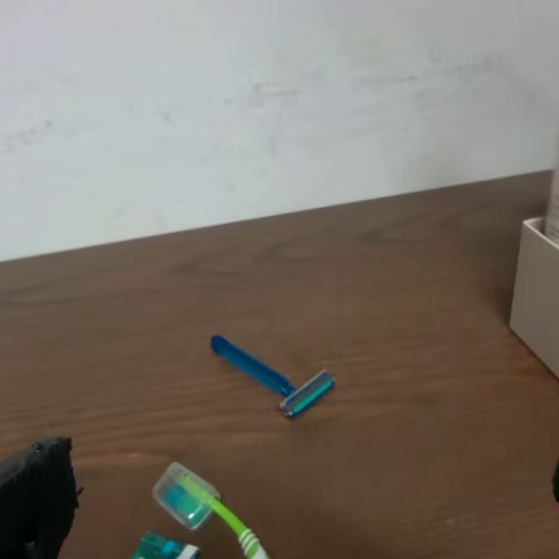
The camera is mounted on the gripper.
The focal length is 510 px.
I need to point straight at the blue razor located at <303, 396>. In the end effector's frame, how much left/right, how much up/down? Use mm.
left: 1 and down: 146

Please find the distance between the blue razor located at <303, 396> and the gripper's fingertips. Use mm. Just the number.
246

